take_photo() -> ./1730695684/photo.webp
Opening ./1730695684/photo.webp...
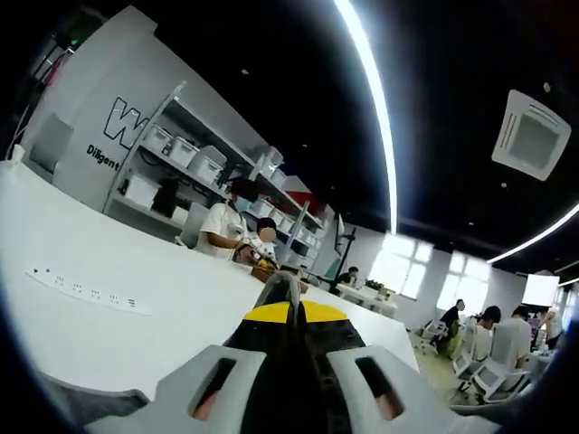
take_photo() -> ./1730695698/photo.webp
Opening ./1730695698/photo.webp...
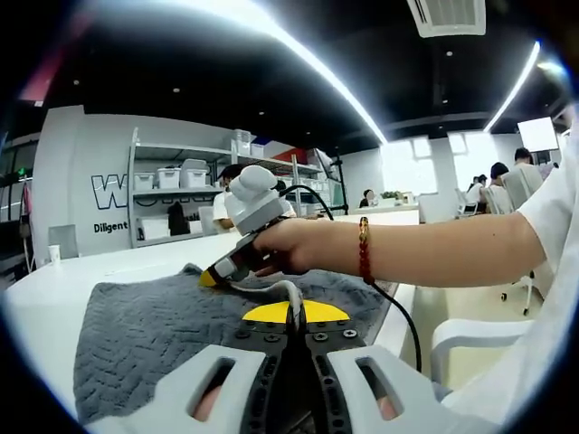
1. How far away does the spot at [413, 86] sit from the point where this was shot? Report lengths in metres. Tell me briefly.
I'd estimate 2.45 m.
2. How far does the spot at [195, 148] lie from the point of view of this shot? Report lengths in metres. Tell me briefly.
Roughly 2.18 m.
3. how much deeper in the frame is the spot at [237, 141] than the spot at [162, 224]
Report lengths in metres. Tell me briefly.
0.77 m more distance.
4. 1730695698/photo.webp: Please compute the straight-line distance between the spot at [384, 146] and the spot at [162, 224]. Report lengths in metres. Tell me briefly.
Around 5.83 m, point to point.
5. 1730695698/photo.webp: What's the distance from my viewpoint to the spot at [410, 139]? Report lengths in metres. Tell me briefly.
Roughly 4.64 m.
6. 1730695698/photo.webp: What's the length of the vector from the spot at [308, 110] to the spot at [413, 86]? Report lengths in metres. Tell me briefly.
Around 2.22 m.
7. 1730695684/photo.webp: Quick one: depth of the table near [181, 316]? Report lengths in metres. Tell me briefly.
The depth is 0.32 m.
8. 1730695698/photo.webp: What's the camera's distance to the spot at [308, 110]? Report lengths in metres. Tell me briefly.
3.32 m, roughly.
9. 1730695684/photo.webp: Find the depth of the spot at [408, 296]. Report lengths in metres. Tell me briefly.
Roughly 4.52 m from the viewpoint.
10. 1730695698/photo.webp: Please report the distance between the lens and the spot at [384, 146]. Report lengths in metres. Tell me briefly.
The spot at [384, 146] sits about 5.09 m away.
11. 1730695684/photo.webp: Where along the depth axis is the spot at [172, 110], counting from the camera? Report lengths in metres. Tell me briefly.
Its depth is about 1.60 m.
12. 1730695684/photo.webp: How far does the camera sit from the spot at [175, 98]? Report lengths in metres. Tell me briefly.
Depth: 1.35 m.
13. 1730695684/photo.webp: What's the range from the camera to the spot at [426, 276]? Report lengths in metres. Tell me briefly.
Looks like 4.52 m.
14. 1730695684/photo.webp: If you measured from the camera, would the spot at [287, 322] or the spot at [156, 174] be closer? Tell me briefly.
I'd say the spot at [287, 322].
